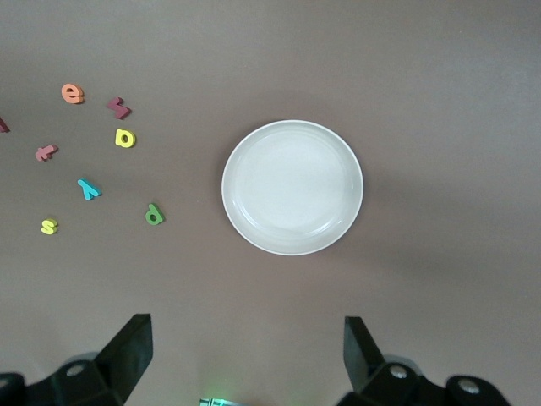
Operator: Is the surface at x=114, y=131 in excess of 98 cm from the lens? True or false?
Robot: False.
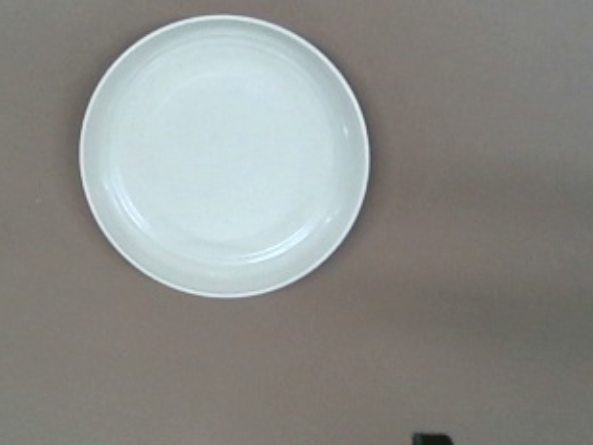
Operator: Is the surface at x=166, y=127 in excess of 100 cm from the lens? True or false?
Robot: False.
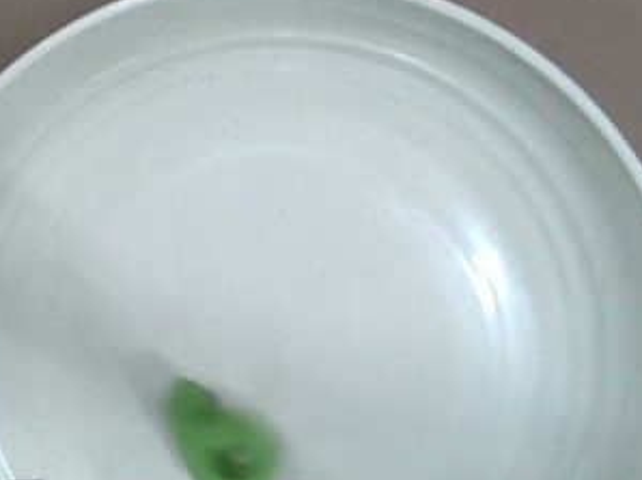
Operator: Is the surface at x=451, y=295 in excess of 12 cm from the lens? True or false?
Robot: True.
